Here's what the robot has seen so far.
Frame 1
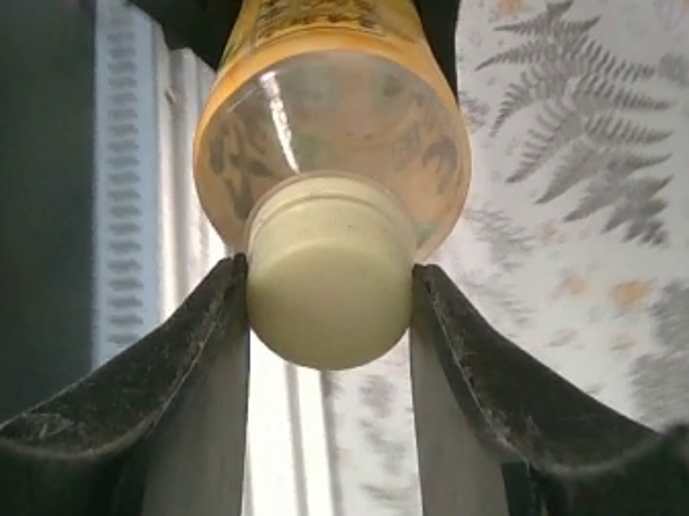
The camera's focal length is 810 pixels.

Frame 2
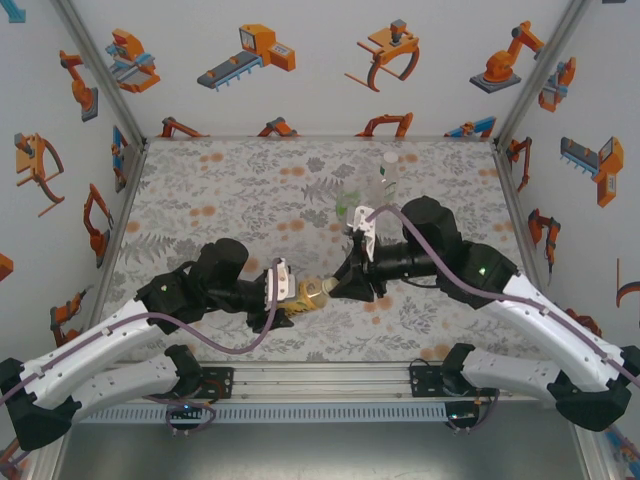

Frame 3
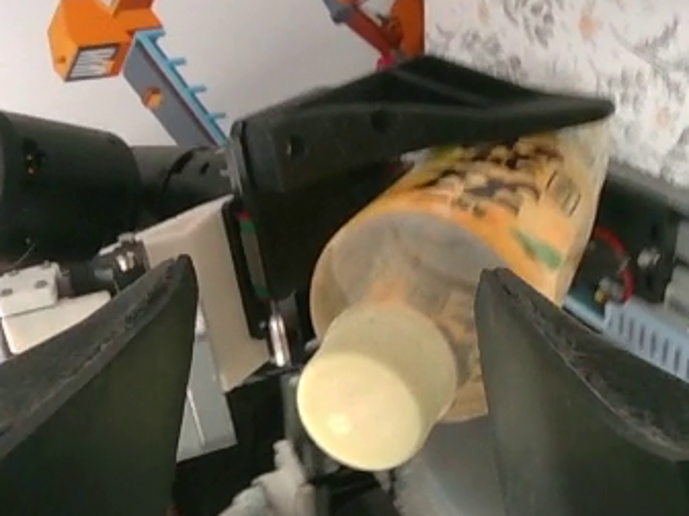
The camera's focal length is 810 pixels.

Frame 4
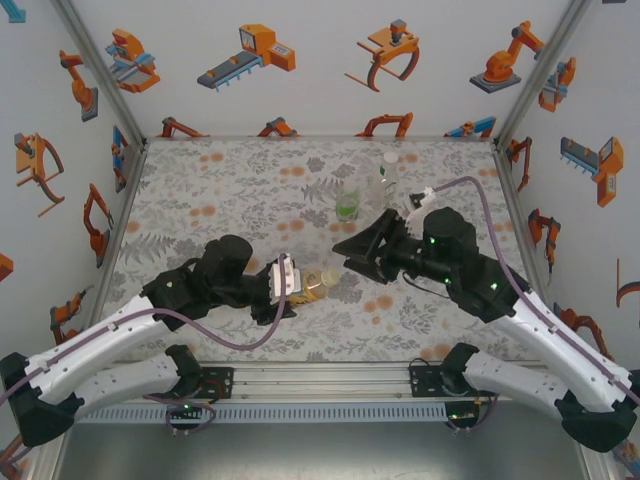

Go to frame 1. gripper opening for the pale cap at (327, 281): 0.027 metres
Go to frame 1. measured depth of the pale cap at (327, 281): 0.132 metres
